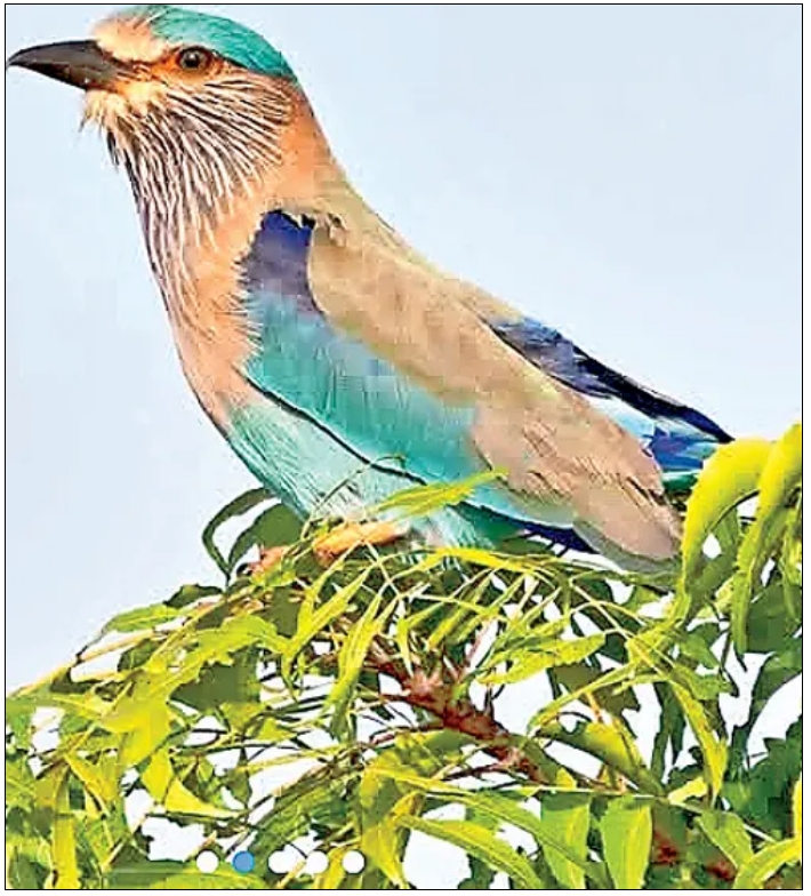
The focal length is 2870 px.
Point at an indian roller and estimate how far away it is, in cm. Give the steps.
Location: (358, 319)
Endpoints: (55, 45), (666, 565)
Apparent size = sqrt((666 - 55)^2 + (565 - 45)^2) = 802 px
Real size: about 25.0 cm
Depth = focal length * real size / apparent size = 2870 * 25.0 / 802 = 89.5 cm
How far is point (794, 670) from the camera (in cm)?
82.1
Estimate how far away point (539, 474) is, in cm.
87.0
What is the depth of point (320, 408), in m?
0.887
